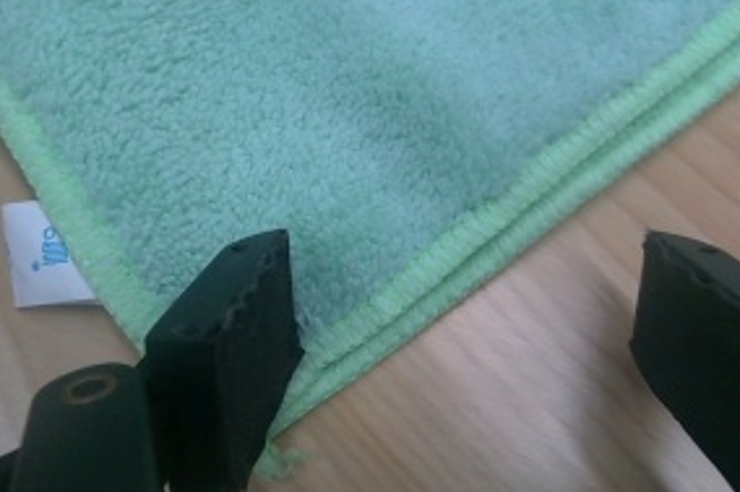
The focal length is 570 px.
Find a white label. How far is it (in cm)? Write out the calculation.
Position in the image: (45, 279)
Endpoints: (42, 212), (56, 302)
Apparent size = √((56 - 42)² + (302 - 212)²) = 91 px
Real size ≈ 1.8 cm
Distance from the camera = focal length · real size / apparent size = 570 · 1.8 / 91 = 11.3 cm
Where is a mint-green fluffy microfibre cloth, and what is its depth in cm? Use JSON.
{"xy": [381, 87], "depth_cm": 11.1}
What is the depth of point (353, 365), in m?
0.098
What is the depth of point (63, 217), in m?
0.101
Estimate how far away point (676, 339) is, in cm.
8.0
